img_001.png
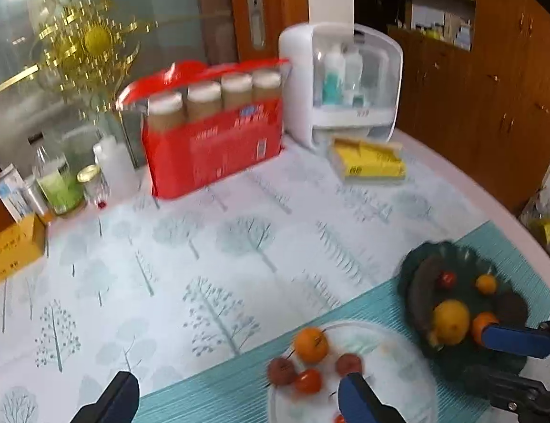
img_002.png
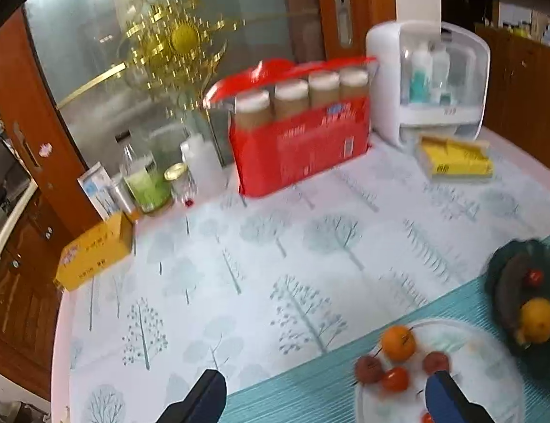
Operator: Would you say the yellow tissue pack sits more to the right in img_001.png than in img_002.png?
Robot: No
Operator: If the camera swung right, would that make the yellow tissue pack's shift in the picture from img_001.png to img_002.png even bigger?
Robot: No
